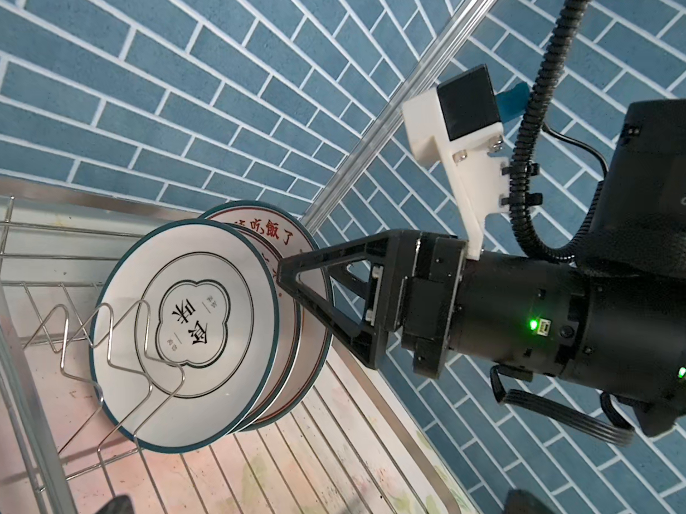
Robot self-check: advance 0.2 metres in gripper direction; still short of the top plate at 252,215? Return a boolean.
True
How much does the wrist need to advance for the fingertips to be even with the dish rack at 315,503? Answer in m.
0.212
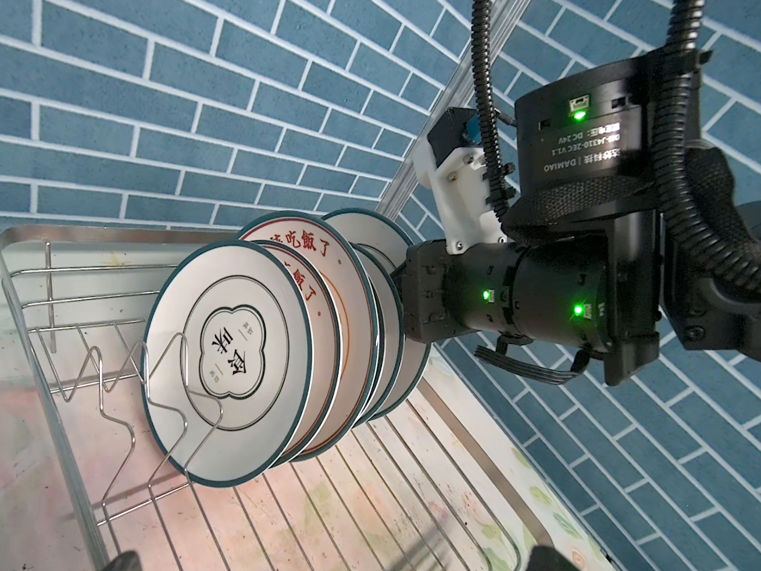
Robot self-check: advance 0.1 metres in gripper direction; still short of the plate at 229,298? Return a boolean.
True
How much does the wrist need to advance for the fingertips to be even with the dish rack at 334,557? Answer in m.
0.174
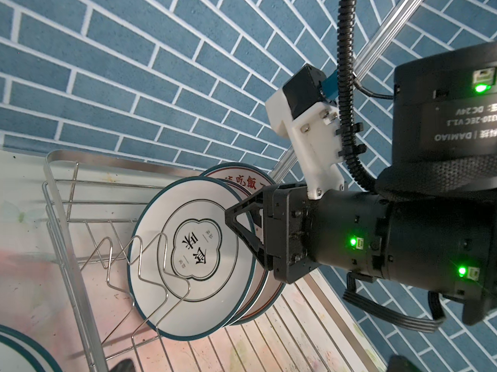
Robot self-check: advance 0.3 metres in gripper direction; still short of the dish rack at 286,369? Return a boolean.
False
